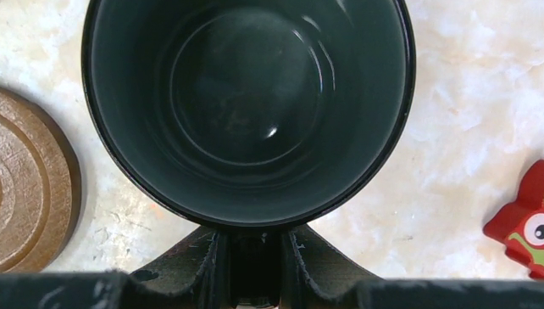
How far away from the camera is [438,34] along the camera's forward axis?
19.9cm

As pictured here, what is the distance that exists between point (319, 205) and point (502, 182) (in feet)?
0.54

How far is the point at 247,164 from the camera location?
0.13 meters

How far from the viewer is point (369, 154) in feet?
0.34

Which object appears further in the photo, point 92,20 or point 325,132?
point 325,132

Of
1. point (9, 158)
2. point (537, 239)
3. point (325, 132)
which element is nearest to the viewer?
point (325, 132)

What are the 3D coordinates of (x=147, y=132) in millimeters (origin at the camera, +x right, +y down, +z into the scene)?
(-38, -7, 112)

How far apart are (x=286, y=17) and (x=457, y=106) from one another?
12.7cm

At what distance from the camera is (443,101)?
203 mm

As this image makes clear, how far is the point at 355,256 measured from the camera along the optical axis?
20.7 centimetres

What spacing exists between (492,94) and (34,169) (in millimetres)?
245

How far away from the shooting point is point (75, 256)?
193 millimetres

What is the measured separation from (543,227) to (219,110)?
0.606ft

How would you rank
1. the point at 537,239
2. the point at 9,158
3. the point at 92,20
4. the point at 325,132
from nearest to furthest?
the point at 92,20
the point at 325,132
the point at 9,158
the point at 537,239

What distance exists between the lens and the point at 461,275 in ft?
0.70

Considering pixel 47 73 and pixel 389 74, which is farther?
pixel 47 73

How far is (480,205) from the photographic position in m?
0.21

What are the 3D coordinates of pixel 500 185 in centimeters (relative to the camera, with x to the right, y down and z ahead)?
(13.1, 1.8, 21.1)

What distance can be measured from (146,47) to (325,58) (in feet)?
0.20

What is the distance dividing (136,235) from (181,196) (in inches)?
4.33

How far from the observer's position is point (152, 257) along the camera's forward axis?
0.645 ft

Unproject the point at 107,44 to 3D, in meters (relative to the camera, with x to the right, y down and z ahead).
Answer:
(-0.044, -0.029, 0.097)

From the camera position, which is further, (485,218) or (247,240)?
(485,218)
